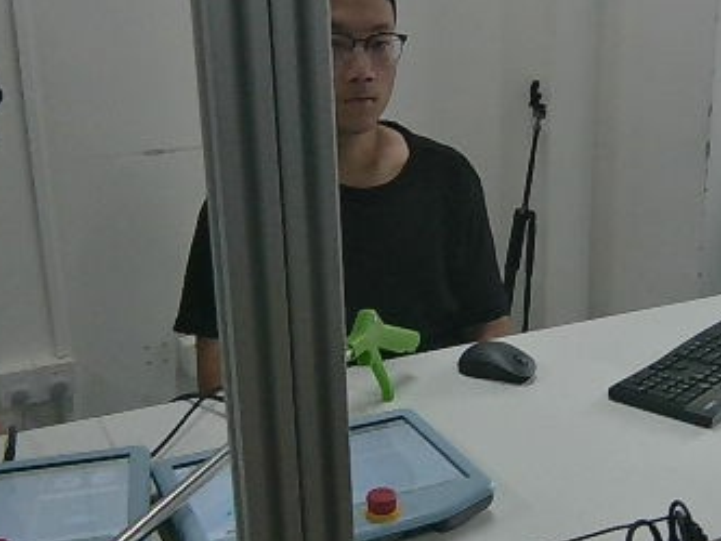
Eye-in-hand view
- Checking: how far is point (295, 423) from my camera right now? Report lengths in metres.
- Estimated at 0.470 metres.
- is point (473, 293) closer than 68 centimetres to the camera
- Nope
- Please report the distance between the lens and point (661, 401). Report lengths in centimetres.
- Depth: 101.7 centimetres.
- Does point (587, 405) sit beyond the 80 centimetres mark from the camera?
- Yep
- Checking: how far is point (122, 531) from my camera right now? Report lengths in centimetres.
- The camera is 83.3 centimetres from point (122, 531).
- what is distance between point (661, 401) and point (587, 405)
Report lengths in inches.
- The distance is about 3.0 inches.
